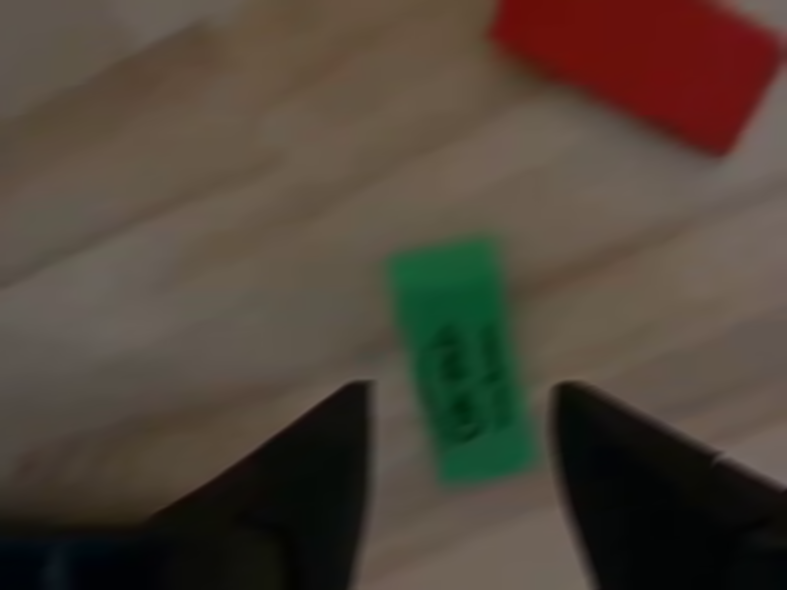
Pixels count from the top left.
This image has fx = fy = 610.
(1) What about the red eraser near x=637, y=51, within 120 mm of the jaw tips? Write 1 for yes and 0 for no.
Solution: 1
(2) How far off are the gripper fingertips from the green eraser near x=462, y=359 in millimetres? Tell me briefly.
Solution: approx 14 mm
